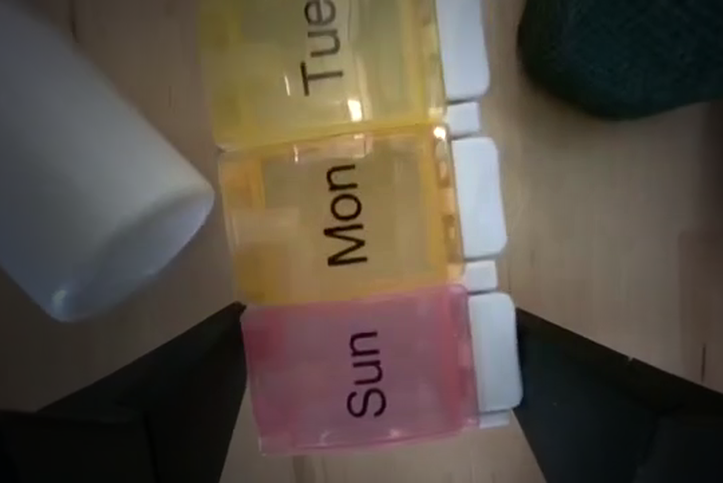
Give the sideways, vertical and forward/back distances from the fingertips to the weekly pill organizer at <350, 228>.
left: 7 mm, up: 30 mm and back: 16 mm
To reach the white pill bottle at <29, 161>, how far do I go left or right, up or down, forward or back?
left: 68 mm, up: 43 mm and back: 15 mm
